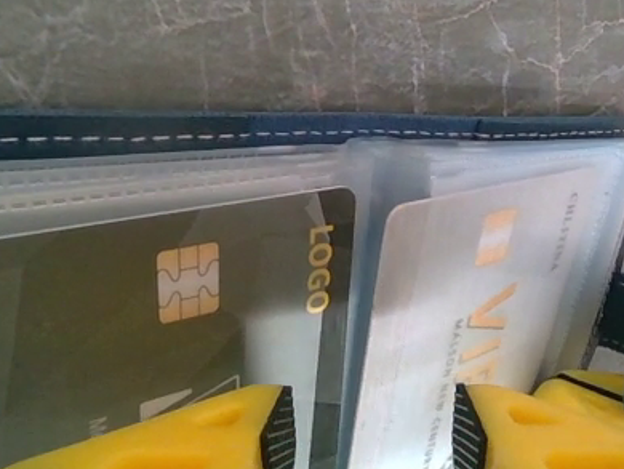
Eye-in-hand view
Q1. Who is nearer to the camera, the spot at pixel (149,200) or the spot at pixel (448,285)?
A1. the spot at pixel (149,200)

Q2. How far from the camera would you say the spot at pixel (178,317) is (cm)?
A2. 9.0 cm

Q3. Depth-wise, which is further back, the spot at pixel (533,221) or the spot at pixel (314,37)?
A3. the spot at pixel (533,221)

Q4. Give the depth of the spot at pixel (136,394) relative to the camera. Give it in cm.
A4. 9.2 cm

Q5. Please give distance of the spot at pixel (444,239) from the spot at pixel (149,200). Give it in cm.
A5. 5.0 cm

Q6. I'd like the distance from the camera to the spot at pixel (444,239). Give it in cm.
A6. 10.8 cm

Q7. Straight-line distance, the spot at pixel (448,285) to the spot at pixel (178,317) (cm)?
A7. 4.9 cm

